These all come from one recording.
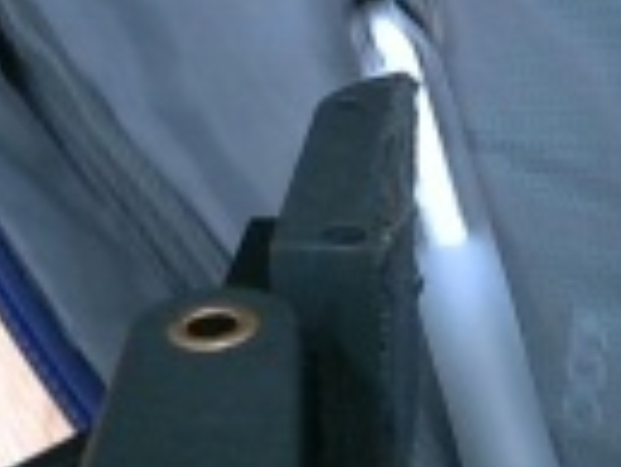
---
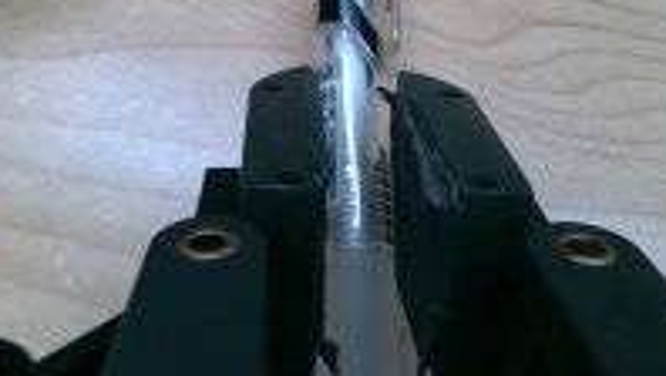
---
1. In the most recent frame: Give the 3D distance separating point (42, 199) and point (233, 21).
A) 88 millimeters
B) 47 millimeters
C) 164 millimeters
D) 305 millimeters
B
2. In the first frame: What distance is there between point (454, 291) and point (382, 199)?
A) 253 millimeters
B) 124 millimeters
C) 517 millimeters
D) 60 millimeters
D
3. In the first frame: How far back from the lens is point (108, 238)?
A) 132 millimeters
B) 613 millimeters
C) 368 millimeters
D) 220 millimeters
A
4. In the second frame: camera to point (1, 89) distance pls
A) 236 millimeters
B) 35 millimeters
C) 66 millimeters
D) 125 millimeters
D
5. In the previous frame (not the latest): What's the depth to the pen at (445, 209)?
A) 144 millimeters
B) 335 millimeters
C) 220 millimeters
A
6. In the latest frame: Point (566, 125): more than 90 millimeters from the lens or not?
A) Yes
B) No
A
